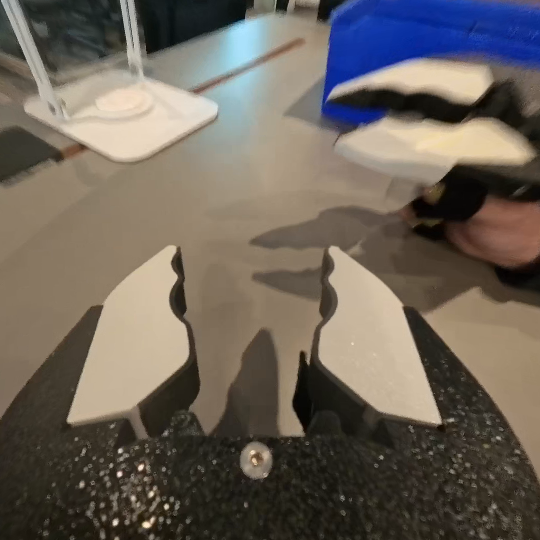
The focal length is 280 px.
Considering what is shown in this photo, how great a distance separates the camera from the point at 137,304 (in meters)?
0.088

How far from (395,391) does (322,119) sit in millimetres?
398

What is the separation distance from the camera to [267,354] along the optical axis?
7.31 inches

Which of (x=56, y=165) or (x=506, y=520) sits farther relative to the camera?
(x=56, y=165)

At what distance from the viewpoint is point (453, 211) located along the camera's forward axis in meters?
0.195

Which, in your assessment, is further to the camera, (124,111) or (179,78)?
(179,78)

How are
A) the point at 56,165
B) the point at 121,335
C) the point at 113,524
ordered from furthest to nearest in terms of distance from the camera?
the point at 56,165, the point at 121,335, the point at 113,524

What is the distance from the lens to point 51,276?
0.677 ft

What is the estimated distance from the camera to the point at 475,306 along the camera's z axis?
8.69 inches

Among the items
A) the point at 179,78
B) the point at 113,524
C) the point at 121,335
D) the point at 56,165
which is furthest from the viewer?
the point at 179,78

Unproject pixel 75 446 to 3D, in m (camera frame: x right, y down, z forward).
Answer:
(-0.039, 0.035, 0.053)

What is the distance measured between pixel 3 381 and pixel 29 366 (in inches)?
0.55

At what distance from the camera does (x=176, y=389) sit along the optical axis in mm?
68

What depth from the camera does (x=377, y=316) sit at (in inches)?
3.50

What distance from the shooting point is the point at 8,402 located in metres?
0.154

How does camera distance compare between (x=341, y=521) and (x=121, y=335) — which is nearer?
(x=341, y=521)

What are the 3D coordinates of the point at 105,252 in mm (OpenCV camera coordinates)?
(-140, -14, 225)

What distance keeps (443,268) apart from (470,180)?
11.3 centimetres

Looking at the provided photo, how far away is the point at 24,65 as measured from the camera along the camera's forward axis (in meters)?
2.028

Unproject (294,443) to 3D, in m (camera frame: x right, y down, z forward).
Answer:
(0.004, 0.033, 0.053)

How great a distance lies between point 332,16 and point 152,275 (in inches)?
14.58

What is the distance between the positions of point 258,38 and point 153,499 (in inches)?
30.03
